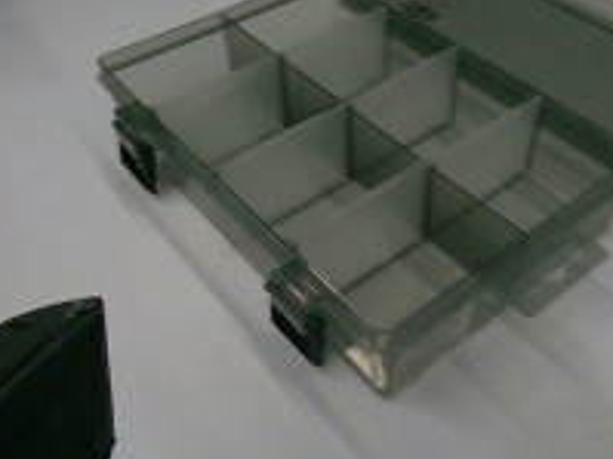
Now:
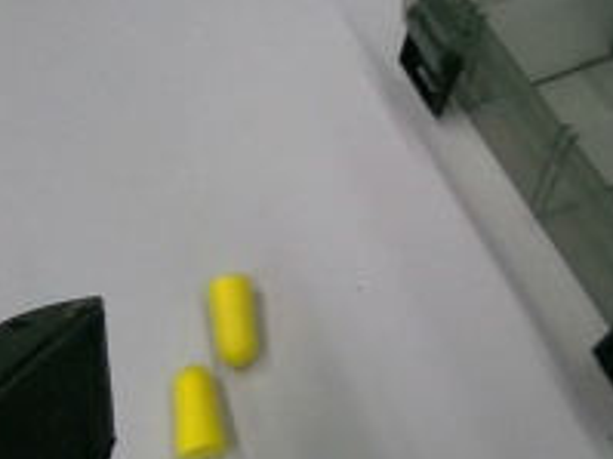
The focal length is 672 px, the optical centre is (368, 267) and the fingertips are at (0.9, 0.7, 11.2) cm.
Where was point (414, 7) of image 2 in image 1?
[115, 121]
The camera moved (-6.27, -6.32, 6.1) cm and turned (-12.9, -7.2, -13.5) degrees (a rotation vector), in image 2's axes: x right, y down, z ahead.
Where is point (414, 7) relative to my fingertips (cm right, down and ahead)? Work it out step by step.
Same point in image 1: (115, 121)
Lens distortion: small
Without the rotation = (115, 121) rotated by (12.9, 7.2, 13.5) degrees = (250, -89)
Parallax in x = 250 - 414 = -164 px
Pixels from centre = 250 - 368 = -118 px
Depth = (focal length * move right - pixels from centre * move ahead) / parallax = (672 * (-6.27) - (-118) * 6.1) / (-164) = (-4213.44 - (-719.8)) / (-164) = -3493.64 / (-164) = 21.3 cm
Right of the camera = (x - centre x) * depth / focal length = (414 - 368) * 21.3 / 672 = 1.5 cm
Down from the camera = (y - centre y) * depth / focal length = (7 - 267) * 21.3 / 672 = -8.2 cm
Offset = (right, down, depth) - fingertips = (1.5, -8.2, 21.3) - (0.9, 0.7, 11.2) = (0.6, -8.9, 10.1) cm
Between the fingers? no
